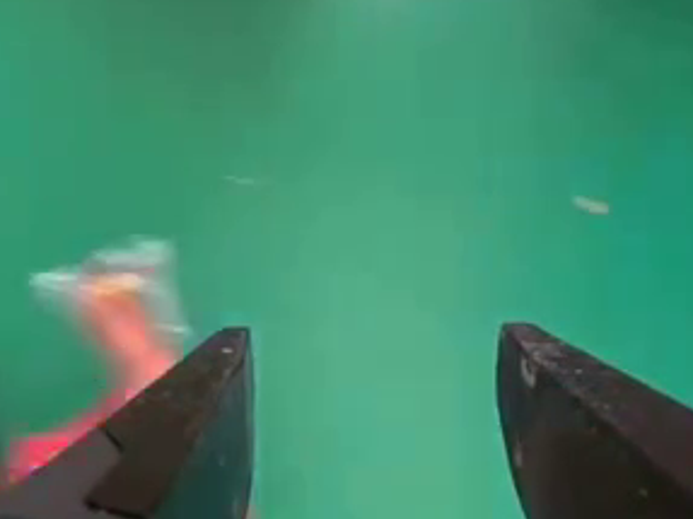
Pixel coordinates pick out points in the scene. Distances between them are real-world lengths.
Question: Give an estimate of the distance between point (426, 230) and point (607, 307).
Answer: 69 mm

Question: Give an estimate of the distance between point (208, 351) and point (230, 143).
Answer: 173 mm

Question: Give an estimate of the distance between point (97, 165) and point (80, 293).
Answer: 42 mm

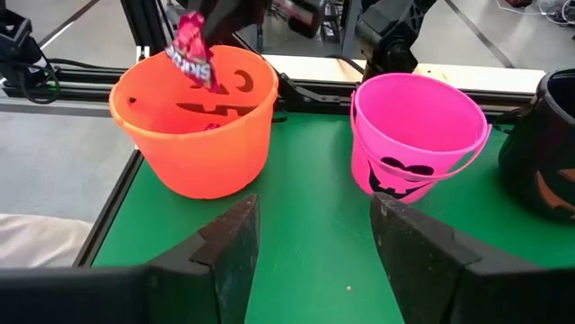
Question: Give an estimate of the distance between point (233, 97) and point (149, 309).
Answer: 396 mm

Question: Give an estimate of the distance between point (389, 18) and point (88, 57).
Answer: 2462 mm

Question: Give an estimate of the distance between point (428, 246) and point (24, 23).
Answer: 639 mm

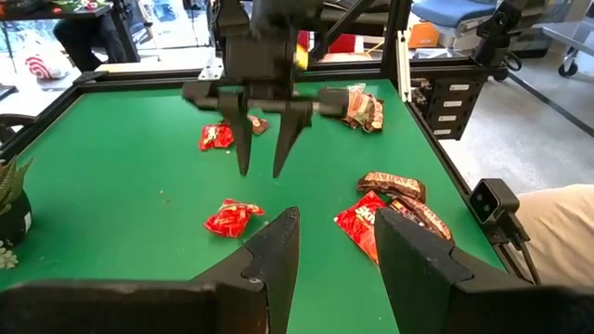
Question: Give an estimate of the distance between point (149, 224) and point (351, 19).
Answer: 535 mm

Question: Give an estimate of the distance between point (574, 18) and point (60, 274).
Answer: 3361 mm

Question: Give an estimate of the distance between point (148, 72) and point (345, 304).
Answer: 692 mm

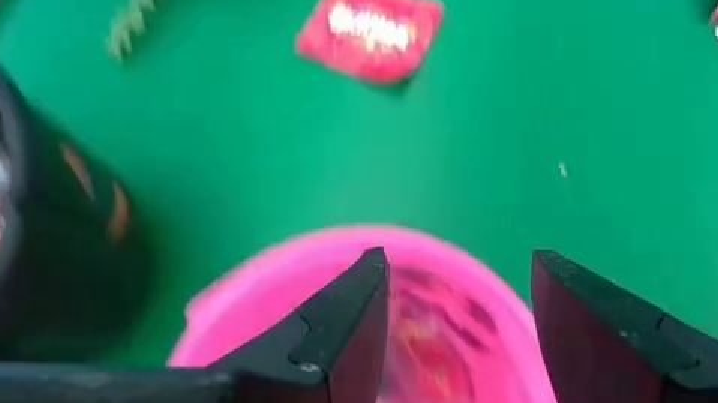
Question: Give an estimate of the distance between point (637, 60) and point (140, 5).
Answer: 356 mm

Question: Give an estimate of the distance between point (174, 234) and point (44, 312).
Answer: 122 mm

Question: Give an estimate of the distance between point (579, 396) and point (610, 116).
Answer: 285 mm

